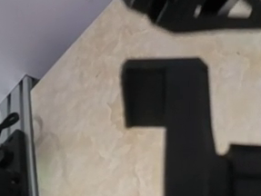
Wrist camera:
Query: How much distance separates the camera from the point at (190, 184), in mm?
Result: 89mm.
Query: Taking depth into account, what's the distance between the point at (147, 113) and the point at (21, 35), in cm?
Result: 55.3cm.
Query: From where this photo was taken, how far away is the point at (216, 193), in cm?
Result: 9.1cm.
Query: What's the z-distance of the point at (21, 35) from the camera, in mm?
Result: 650mm.
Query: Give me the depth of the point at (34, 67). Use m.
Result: 0.687m.
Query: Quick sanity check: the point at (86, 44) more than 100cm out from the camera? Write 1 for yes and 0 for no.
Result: 0
